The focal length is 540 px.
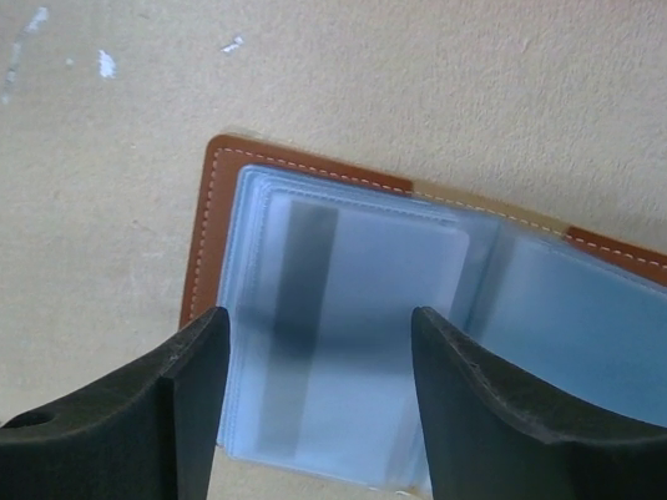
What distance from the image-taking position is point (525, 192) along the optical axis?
150mm

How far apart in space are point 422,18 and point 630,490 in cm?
12.1

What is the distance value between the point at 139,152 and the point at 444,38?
9.0 cm

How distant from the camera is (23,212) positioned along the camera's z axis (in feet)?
0.548

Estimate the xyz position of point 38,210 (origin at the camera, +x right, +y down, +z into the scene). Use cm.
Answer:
(-9.2, -1.2, 16.6)

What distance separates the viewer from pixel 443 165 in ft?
0.491

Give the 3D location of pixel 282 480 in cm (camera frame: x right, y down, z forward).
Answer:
(-1.8, 8.2, 19.1)

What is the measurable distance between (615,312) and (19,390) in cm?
19.7

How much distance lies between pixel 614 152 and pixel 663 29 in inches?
1.22

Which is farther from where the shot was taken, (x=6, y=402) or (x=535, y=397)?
(x=6, y=402)

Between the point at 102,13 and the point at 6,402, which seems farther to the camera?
the point at 6,402

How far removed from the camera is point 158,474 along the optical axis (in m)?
0.084

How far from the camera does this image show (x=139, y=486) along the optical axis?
0.075 m

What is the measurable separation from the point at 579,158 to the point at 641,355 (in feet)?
0.187

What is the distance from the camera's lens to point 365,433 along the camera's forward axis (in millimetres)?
170

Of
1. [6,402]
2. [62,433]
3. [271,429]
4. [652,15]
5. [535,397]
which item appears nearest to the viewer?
[62,433]

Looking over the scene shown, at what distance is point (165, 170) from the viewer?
0.518ft

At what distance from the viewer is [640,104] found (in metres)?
0.140

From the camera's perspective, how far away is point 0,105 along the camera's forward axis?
0.157 metres

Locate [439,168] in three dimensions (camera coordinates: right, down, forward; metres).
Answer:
(0.029, -0.022, 0.150)

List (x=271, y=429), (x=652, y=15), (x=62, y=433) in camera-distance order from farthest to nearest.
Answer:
(x=271, y=429), (x=652, y=15), (x=62, y=433)

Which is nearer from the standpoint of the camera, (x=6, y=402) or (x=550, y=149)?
(x=550, y=149)

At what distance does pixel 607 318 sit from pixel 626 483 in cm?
11.0
